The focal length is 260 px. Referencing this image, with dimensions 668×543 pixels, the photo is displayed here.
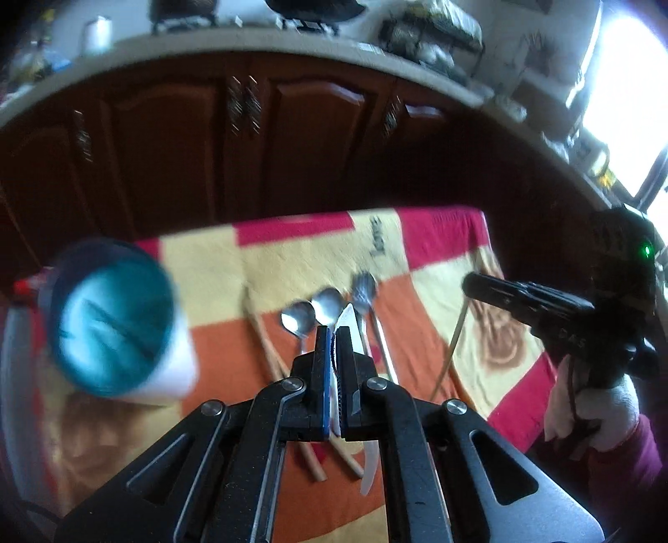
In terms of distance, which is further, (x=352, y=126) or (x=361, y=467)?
(x=352, y=126)

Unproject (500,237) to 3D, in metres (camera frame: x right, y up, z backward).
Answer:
(0.588, 0.124, -0.742)

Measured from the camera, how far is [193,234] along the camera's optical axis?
273 millimetres

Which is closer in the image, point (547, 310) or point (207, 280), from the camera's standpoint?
point (547, 310)

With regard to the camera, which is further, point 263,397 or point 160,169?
point 160,169

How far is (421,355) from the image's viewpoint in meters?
0.311

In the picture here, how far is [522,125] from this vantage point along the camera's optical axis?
559 millimetres

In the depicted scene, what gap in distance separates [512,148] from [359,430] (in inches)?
36.63

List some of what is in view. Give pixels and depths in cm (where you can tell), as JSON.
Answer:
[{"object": "white spoon", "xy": [349, 324]}, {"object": "fork", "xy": [363, 288], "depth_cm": 35.0}, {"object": "chopstick", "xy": [455, 338]}, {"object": "blanket", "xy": [292, 259], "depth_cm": 32.0}]

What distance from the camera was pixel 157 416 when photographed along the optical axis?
0.191 metres

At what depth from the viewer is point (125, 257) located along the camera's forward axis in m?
0.162

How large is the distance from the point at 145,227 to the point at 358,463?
2.573 ft

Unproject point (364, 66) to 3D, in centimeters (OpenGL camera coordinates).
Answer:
(8.7, 52.1, -48.8)

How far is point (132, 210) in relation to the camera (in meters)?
0.552

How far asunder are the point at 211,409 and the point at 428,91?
868 millimetres

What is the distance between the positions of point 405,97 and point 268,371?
0.765 m

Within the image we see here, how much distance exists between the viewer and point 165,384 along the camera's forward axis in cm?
15.3

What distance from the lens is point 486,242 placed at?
0.468m
